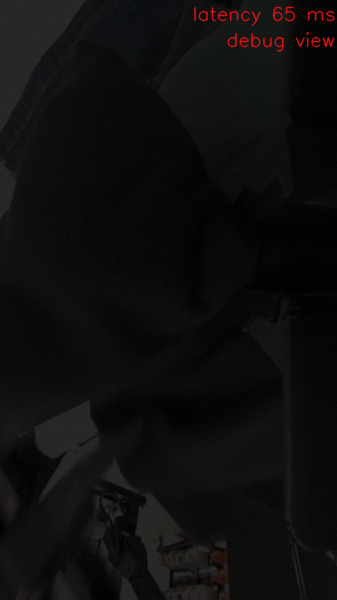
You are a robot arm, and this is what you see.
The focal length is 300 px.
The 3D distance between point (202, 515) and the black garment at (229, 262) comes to 15.9cm.
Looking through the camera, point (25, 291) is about 8.4cm away.
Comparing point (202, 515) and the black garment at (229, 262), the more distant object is point (202, 515).
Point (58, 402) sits 9.5cm from the camera.
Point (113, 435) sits 15.9cm from the camera.
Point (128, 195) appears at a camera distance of 7.9cm.
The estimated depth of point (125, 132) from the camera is 8.1cm.
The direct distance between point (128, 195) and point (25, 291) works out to 3.9cm.
